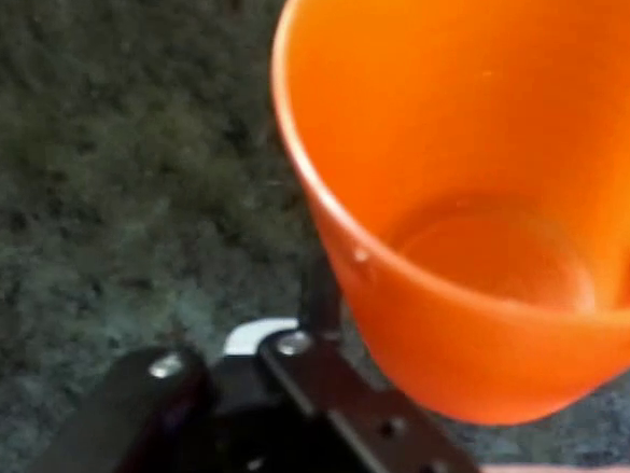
Q1. Could you figure out which of the spot at pixel [547, 279] and the spot at pixel [437, 99] is farther away?
A1. Farther: the spot at pixel [547, 279]

Q2. From this vantage point, how far off is the spot at pixel [115, 185] (centimeters)?
A2. Roughly 18.7 centimetres.

Q3. Give me the depth of the spot at pixel [422, 225]. Give it in centimeters.
A3. I'd estimate 18.0 centimetres.

